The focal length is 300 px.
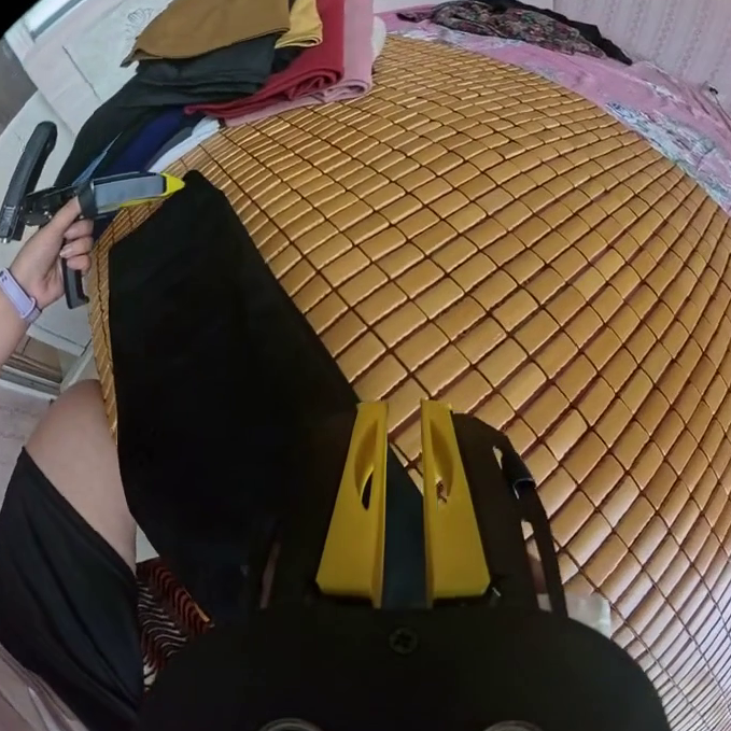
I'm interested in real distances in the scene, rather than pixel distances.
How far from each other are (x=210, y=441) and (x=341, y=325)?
0.152 m

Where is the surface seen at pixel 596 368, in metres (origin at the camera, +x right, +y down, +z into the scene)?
(0.203, -0.003, 0.218)

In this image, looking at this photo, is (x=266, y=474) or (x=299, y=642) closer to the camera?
(x=299, y=642)

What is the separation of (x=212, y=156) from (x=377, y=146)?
0.295m

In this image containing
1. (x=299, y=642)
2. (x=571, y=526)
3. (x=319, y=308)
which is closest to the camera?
(x=299, y=642)

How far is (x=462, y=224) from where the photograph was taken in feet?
0.924

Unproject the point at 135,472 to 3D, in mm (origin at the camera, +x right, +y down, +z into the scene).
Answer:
(-232, 96, 241)

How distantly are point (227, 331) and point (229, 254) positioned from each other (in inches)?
3.62

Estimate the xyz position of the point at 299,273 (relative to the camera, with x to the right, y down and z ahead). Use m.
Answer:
(-0.064, -0.089, 0.287)

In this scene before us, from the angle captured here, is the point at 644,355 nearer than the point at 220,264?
Yes

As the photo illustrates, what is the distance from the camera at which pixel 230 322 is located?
0.271 metres

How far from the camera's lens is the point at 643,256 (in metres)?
0.241

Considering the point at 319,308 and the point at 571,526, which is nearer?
the point at 571,526

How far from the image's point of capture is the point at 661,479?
175 mm

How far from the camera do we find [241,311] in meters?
0.273

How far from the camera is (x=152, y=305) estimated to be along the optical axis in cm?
29.4

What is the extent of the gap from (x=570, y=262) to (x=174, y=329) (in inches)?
15.82

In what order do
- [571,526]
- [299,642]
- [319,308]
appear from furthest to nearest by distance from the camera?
[319,308] > [571,526] > [299,642]

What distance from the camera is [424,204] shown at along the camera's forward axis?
0.973 ft

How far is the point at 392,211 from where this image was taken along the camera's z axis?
298 millimetres

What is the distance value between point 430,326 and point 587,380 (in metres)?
0.146

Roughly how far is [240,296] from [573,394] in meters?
0.313

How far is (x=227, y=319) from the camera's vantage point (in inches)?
10.73
